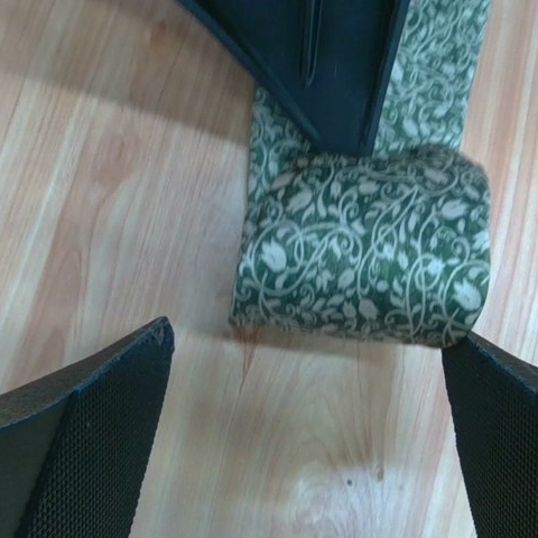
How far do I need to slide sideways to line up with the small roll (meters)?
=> right 0.015 meters
